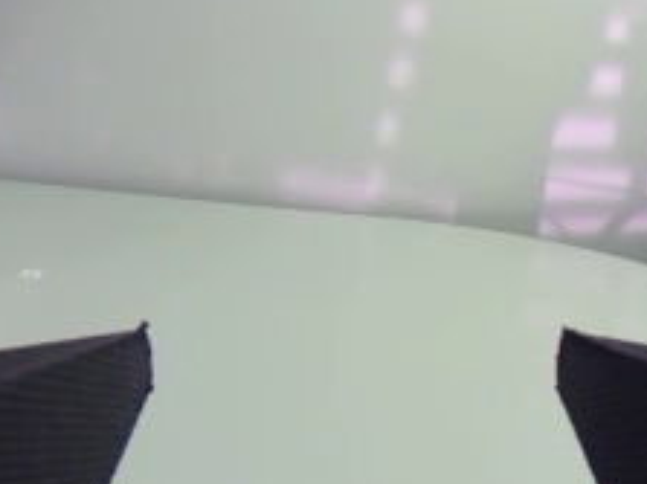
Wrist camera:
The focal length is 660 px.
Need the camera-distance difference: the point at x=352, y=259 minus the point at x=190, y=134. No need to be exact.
Approximately -13 cm.
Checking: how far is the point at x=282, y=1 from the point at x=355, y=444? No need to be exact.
Approximately 54 cm.
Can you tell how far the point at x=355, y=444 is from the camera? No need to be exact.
Approximately 38 cm.
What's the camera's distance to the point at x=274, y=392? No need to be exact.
Approximately 43 cm.
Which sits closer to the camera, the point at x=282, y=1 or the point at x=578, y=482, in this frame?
The point at x=578, y=482.
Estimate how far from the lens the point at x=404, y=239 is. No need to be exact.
Approximately 74 cm.
